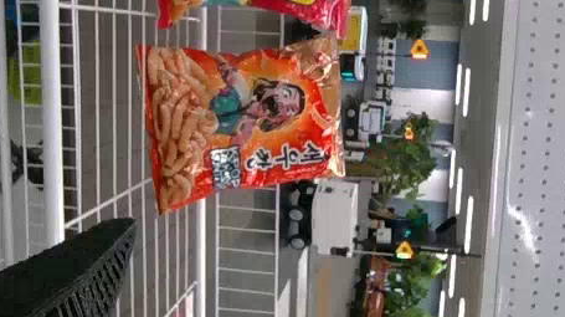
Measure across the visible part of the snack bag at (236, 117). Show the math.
Physical size ≈ 20.3 cm
Endpoints: (147, 130), (339, 103)
Size in the image = √((339 − 147)² + (130 − 103)²) = 194 px
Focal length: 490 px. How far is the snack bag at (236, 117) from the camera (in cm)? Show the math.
Distance = focal length × physical size / size in the image = 490 × 20.3 / 194 = 51.3 cm
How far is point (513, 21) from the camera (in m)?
0.519
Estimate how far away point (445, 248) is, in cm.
585.8
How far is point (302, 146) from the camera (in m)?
0.530
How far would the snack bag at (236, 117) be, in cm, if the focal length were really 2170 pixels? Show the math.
Distance = focal length × physical size / size in the image = 2170 × 20.3 / 194 = 227.1 cm
